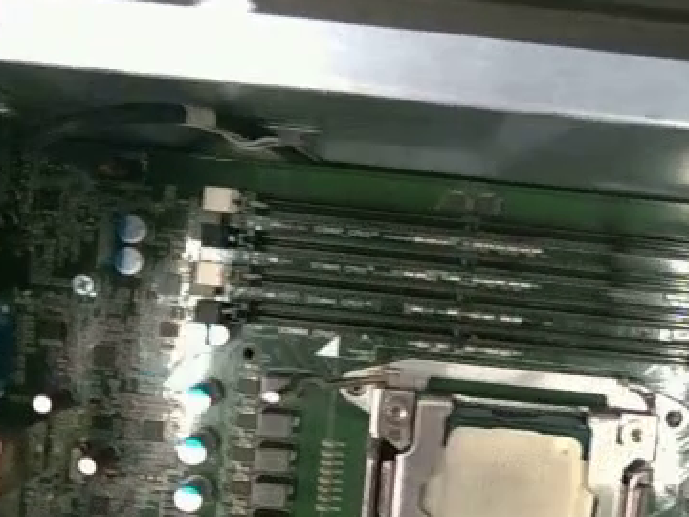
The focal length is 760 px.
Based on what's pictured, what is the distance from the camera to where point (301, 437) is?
22.8cm

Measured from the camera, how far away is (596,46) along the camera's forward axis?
0.07 metres

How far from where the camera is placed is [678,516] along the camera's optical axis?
0.22 m

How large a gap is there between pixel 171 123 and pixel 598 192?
120 mm

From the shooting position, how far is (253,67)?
75mm

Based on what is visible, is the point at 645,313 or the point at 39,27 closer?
the point at 39,27

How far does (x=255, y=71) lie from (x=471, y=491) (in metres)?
0.17

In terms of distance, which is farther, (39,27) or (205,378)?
(205,378)

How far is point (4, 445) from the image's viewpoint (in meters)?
0.21

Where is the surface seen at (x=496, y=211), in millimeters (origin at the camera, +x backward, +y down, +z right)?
(-221, -14, 45)

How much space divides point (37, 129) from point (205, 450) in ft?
0.33

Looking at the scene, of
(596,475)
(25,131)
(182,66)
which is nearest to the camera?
(182,66)

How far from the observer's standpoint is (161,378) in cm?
23.1

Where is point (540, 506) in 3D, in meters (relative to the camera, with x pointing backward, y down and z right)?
(-0.214, 0.072, 0.057)

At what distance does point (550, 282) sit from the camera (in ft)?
0.72

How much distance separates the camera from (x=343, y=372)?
22.7cm

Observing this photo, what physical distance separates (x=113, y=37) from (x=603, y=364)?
18.2 centimetres

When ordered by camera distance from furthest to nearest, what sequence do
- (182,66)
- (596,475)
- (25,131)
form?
1. (596,475)
2. (25,131)
3. (182,66)

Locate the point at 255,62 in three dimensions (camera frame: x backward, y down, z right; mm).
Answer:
(-75, -19, -8)

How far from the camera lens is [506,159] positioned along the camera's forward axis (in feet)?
0.67

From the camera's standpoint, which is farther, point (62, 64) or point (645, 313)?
point (645, 313)

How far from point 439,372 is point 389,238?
0.139 ft
